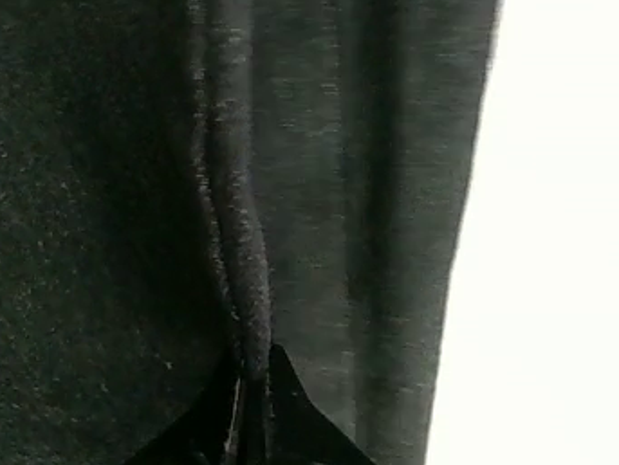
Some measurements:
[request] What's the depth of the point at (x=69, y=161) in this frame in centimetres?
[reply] Approximately 11.9 cm
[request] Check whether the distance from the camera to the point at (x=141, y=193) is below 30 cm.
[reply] Yes
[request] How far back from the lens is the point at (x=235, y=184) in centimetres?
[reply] Approximately 13.0 cm
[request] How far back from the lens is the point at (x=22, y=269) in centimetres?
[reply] Approximately 12.1 cm
